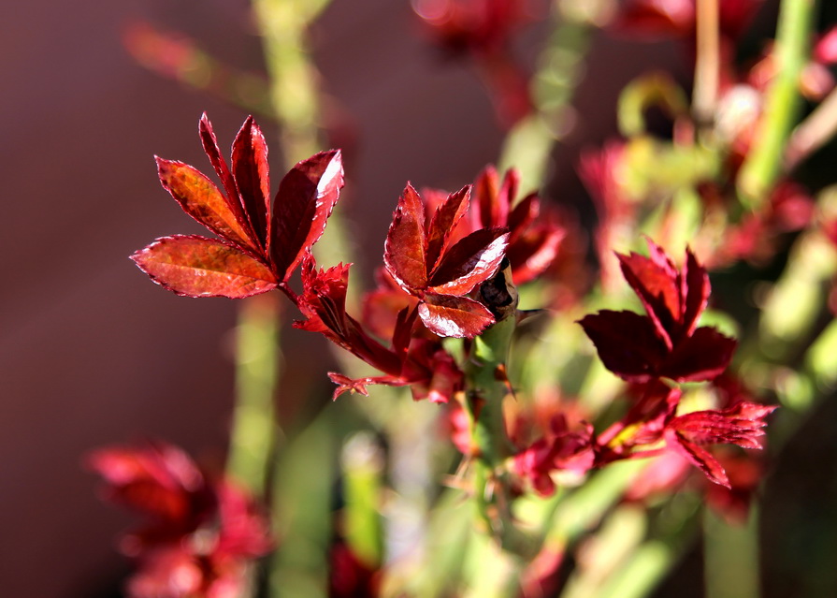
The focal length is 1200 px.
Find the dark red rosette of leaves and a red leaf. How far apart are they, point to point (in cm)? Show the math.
Dark red rosette of leaves: at (241, 219), depth: about 22.4 cm
Red leaf: at (204, 267), depth: about 22.2 cm
Gap in the image plane: about 1.1 cm
Depth gap = 22.4 - 22.2 = 0.2 cm
Distance = sqrt(gap in the image plane^2 + depth gap^2) = sqrt(1.1^2 + 0.2^2) = 1.1 cm
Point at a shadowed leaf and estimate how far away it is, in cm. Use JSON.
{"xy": [303, 209], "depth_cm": 22.4}
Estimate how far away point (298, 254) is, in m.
0.222
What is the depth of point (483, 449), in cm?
26.2
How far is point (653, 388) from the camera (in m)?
0.252
